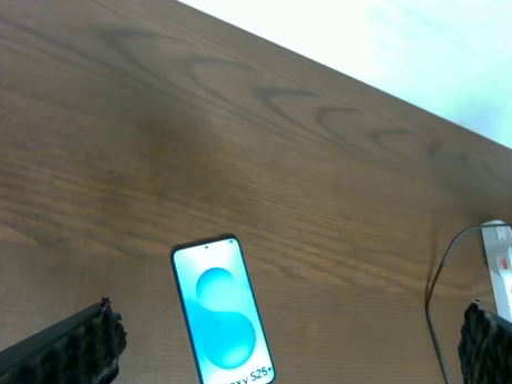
> By how much, and which way, is the phone off to the side of the gripper? (Unit: m) Answer in a sentence.
The off-center distance of the phone from the gripper centerline is 0.072 meters left.
> How far must you still advance to be level with the phone? (Unit: m) Answer in a sentence.
Projected onto the approach axis, the distance from the fingertips to the phone comes to 0.202 meters.
